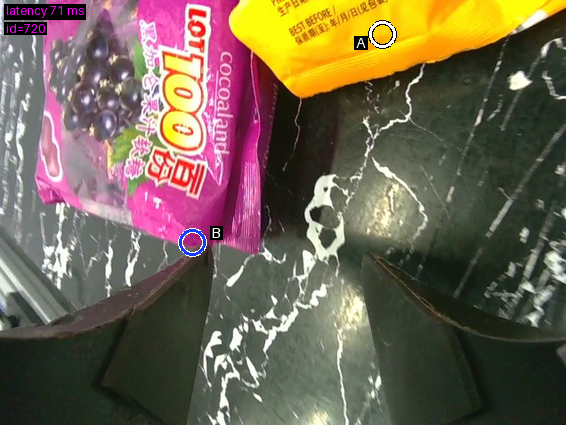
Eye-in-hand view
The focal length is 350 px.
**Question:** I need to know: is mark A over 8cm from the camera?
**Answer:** Yes

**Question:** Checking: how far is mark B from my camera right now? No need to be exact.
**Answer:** Roughly 16cm.

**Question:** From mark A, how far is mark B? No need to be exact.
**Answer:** Around 11cm, point to point.

